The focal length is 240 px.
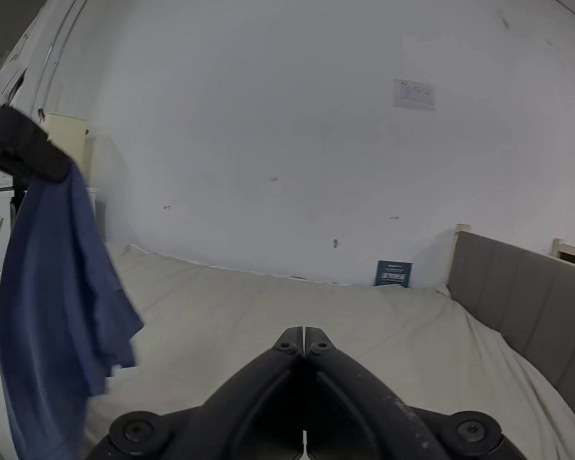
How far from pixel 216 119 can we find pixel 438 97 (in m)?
1.189

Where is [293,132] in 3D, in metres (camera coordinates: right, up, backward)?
(0.025, 0.483, -1.128)

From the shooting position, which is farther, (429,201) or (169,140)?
(169,140)

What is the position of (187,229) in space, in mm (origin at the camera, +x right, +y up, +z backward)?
(-573, 0, -1311)

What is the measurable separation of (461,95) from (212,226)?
59.99 inches

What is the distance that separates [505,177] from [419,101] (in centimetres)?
63.0

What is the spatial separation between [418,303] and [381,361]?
444mm

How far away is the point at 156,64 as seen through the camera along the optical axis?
4.089ft

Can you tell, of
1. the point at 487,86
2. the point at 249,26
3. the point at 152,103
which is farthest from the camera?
the point at 152,103

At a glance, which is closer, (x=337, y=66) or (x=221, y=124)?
(x=337, y=66)

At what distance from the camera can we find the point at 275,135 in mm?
1149

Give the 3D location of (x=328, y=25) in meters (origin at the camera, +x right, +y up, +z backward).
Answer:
(0.203, 1.129, -1.005)

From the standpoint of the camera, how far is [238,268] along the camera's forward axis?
4.165ft

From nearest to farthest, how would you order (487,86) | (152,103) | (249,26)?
(487,86) < (249,26) < (152,103)

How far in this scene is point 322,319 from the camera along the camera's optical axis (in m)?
0.730

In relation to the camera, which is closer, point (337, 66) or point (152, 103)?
point (337, 66)

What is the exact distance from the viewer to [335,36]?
3.312ft

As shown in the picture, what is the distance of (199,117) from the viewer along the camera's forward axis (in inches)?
48.09

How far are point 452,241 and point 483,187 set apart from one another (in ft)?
1.122

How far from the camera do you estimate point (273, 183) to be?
3.875 ft

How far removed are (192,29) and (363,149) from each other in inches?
54.89

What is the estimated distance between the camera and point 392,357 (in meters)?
0.512

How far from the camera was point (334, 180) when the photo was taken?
3.673 feet
